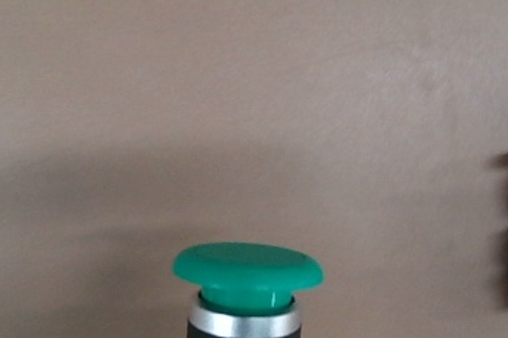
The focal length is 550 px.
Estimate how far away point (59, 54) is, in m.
0.26
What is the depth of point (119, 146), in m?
0.26
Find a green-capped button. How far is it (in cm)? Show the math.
Position in the image: (244, 278)
Edge pixels: (186, 279), (321, 279)
Span in pixels = 321 - 186 = 135 px
True span ≈ 3.5 cm
Distance from the camera = focal length · true span / span in pixels = 550 · 3.5 / 135 = 14.3 cm
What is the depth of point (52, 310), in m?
0.27
